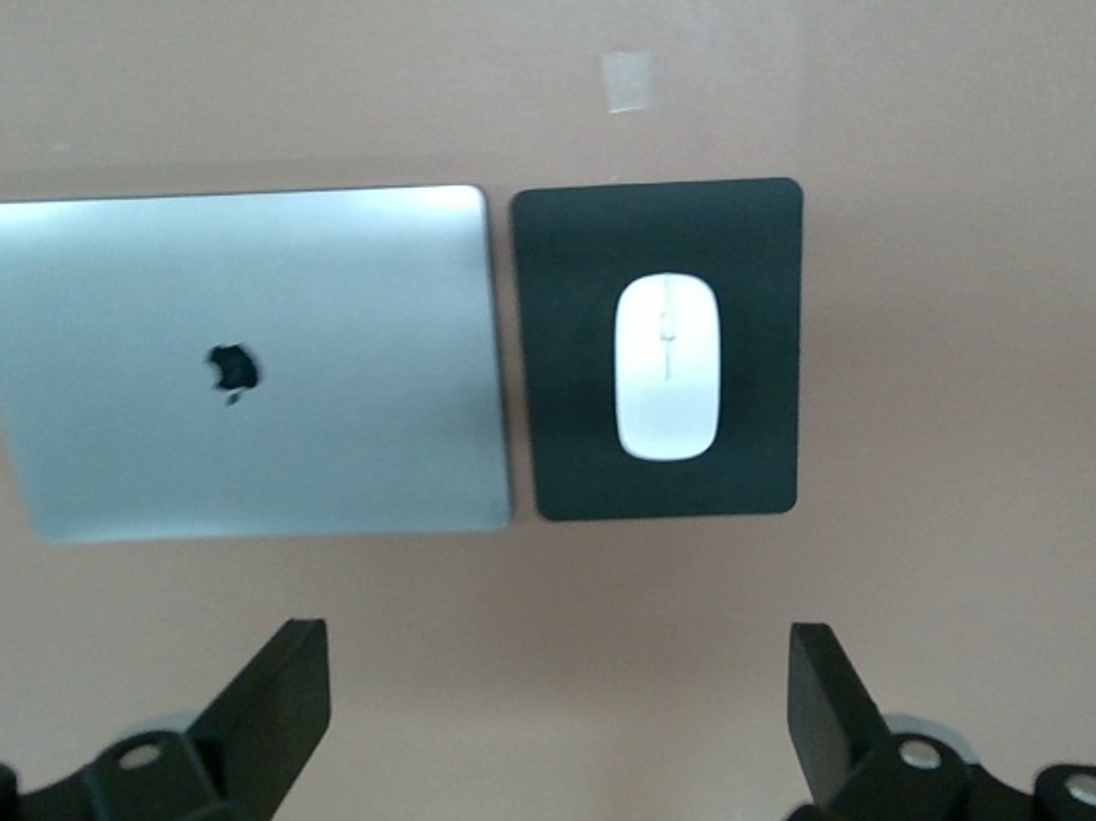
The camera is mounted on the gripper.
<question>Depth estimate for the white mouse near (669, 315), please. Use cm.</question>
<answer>45 centimeters</answer>
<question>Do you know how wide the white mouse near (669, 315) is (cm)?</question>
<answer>6 centimeters</answer>
